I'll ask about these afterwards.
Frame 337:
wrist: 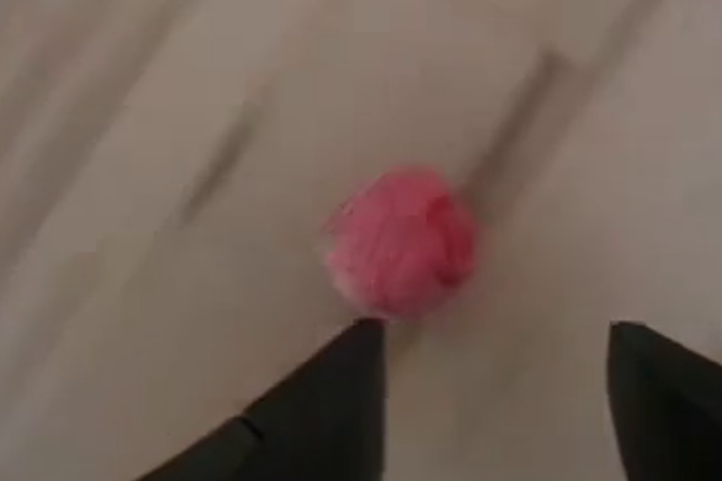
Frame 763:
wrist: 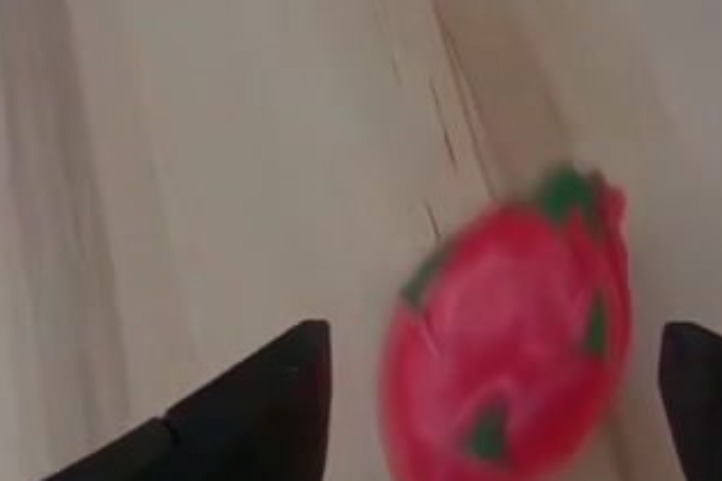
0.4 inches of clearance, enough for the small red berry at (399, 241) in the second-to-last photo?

No

